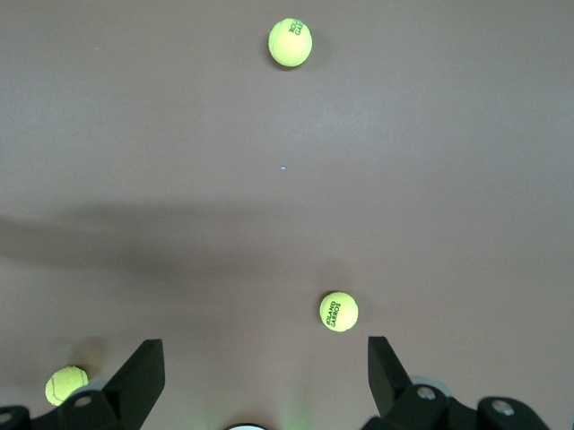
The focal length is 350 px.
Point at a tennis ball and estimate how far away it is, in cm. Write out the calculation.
Position in the image: (290, 36)
Opposite edges: (268, 42), (311, 42)
Apparent size = 311 - 268 = 43 px
True size ~ 6.6 cm
Distance from the camera = focal length * true size / apparent size = 350 * 6.6 / 43 = 53.7 cm
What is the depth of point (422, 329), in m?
0.67
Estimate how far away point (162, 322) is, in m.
0.66
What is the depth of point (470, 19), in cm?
57.5
